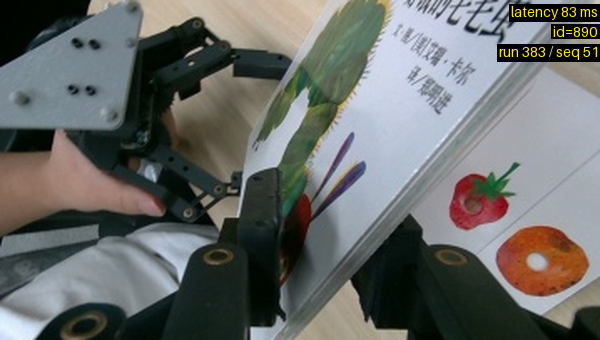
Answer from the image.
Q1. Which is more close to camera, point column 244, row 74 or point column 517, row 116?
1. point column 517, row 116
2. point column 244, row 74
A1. 1. point column 517, row 116

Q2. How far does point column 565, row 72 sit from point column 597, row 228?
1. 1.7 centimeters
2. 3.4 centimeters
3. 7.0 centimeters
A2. 3. 7.0 centimeters

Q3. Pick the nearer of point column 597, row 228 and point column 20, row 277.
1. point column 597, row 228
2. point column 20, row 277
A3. 1. point column 597, row 228

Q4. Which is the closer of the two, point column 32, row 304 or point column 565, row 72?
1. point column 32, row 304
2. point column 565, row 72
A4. 2. point column 565, row 72

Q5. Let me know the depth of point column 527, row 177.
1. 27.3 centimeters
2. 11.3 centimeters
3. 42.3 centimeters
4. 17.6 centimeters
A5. 4. 17.6 centimeters

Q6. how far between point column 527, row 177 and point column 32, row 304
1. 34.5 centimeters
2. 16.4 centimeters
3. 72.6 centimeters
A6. 1. 34.5 centimeters

